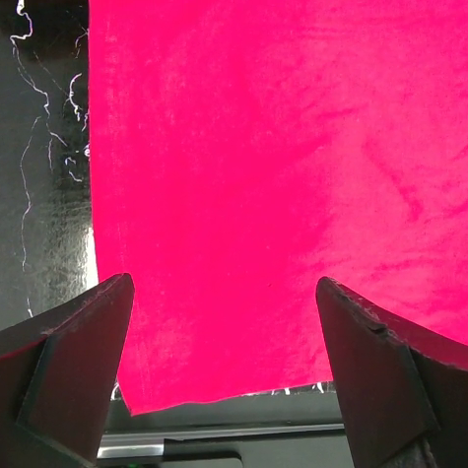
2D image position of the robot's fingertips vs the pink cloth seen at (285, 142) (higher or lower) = lower
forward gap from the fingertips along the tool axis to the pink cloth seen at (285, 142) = 21.4 centimeters
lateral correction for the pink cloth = right
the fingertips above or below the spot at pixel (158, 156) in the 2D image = below
